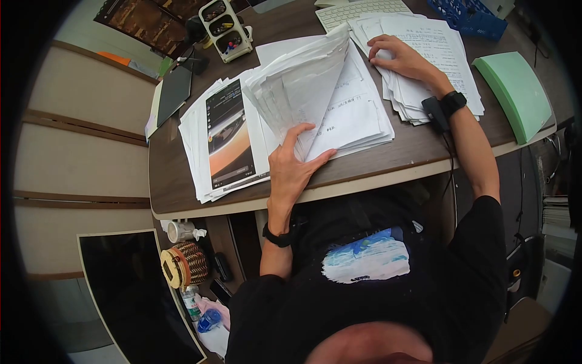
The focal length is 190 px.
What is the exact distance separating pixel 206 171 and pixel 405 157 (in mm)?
471

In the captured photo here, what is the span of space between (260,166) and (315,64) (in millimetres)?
241

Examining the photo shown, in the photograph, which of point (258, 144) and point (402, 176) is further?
point (258, 144)

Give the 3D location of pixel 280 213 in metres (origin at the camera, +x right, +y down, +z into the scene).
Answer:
(-0.032, 0.053, 0.349)

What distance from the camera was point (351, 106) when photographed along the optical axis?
345mm

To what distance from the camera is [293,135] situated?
0.311 meters

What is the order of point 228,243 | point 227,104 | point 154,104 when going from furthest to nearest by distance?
point 154,104 > point 228,243 > point 227,104

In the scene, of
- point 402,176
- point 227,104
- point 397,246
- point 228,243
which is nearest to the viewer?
point 397,246

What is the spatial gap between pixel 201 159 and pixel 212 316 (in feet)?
2.010

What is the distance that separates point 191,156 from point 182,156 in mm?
56

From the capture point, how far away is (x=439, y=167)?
0.951 feet

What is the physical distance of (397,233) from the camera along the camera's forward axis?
30.8cm

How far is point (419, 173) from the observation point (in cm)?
30.8

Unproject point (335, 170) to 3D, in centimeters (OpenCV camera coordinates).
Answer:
(7.3, -3.0, 36.1)

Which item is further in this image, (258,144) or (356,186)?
(258,144)

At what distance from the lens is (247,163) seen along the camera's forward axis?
416 mm

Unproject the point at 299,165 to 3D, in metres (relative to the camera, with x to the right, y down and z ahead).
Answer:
(0.002, -0.035, 0.329)

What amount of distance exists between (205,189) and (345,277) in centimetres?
39.3

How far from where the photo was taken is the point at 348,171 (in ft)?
1.153

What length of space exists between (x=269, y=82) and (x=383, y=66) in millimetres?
262

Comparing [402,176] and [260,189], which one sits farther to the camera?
[260,189]

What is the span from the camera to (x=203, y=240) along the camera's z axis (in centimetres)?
62.2

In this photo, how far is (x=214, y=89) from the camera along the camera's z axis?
481mm
